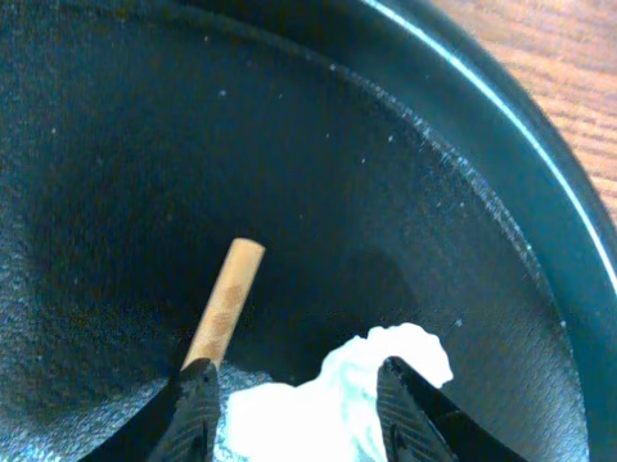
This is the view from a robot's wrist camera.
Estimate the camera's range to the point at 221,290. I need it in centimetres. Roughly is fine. Roughly 10 cm
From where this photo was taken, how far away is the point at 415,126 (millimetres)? Roughly 125 mm
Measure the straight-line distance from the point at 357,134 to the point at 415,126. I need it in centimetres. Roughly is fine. Roughly 2 cm
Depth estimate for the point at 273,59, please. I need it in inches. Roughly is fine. Roughly 4 in
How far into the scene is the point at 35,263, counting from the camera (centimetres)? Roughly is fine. Roughly 9 cm
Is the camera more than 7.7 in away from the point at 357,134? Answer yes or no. No
